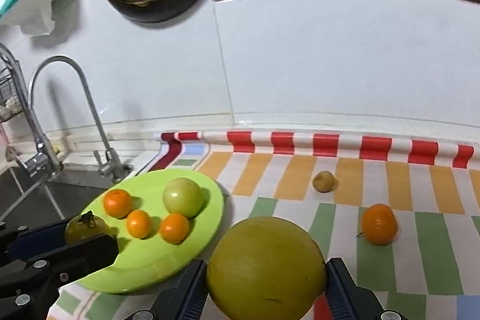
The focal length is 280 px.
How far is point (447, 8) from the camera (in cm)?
24.8
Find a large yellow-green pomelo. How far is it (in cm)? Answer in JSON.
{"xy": [265, 272], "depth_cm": 9.8}
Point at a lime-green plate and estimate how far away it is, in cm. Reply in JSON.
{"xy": [144, 262], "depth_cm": 27.7}
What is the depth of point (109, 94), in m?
0.490
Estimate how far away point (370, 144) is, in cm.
37.6
